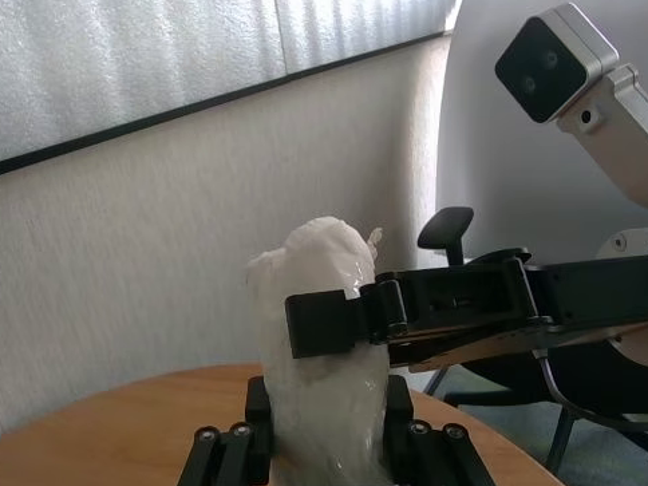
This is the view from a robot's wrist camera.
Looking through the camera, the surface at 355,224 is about 108.6 cm away.
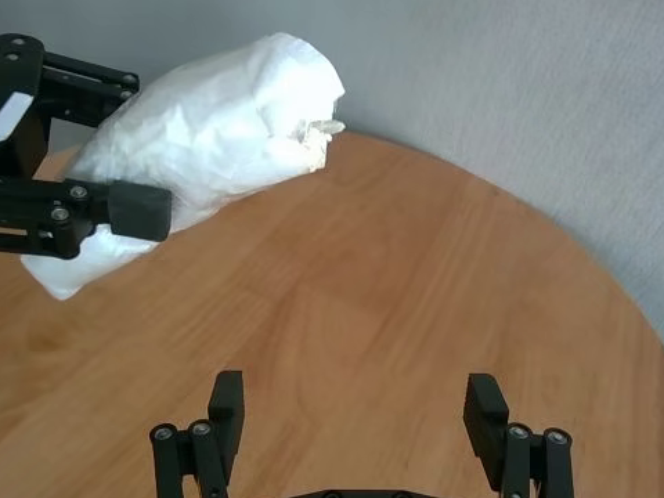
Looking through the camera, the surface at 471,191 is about 55.1 cm away.
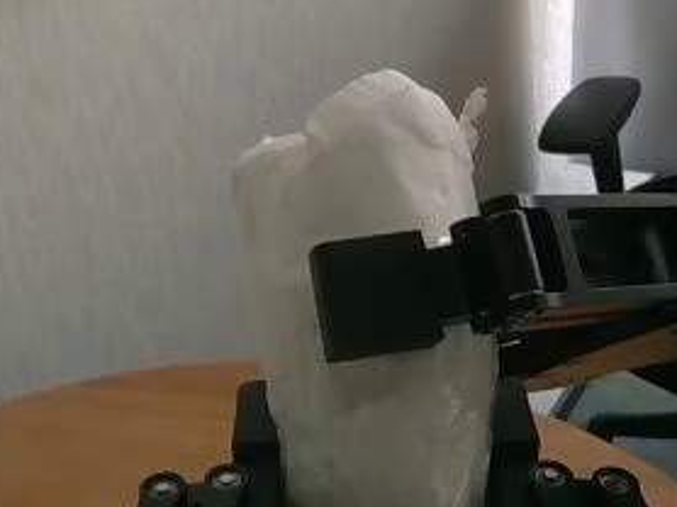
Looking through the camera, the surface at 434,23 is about 105.4 cm away.
